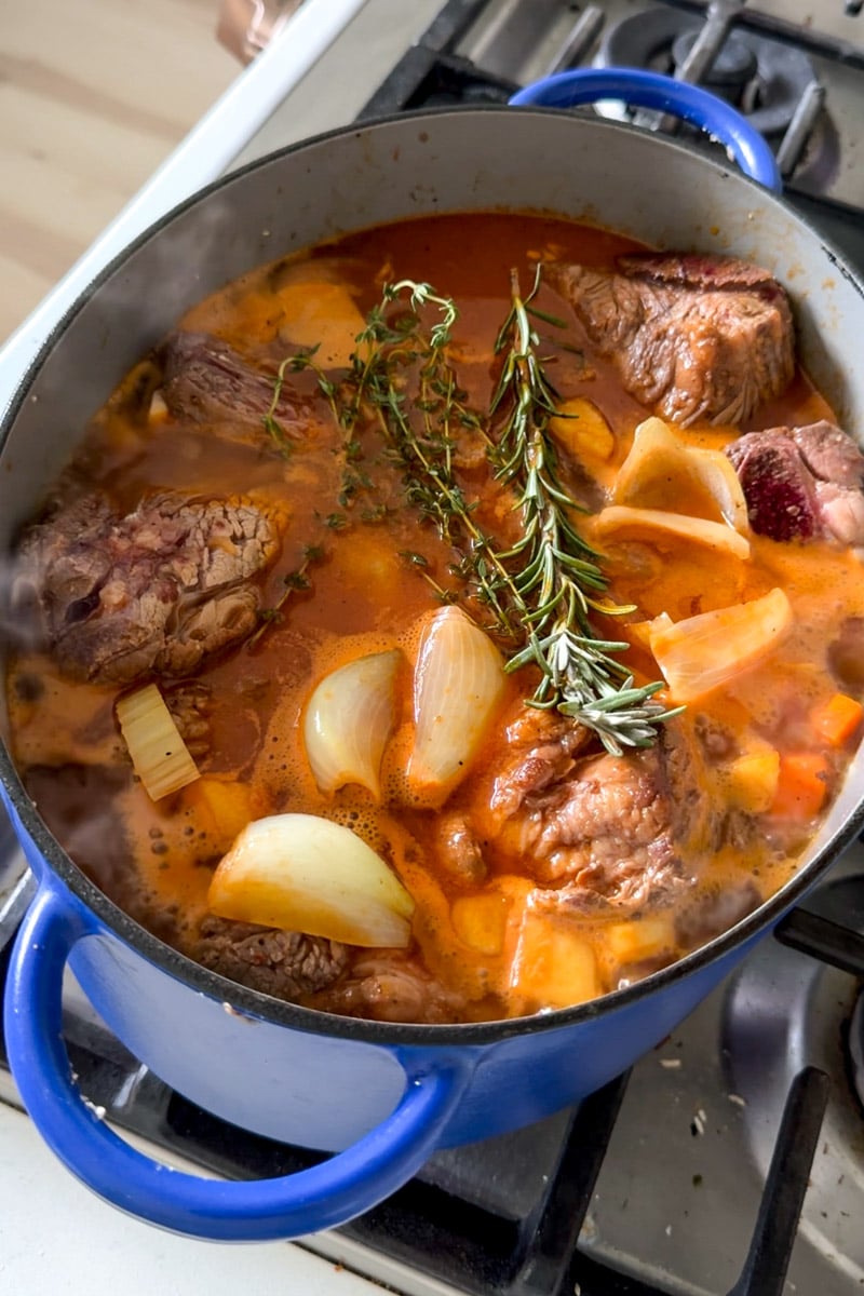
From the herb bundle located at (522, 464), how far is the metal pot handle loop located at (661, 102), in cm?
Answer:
roughly 16 cm
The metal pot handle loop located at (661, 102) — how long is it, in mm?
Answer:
roughly 92 mm
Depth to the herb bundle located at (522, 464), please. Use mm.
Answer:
roughly 613 mm
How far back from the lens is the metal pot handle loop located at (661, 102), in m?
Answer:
roughly 0.67 m
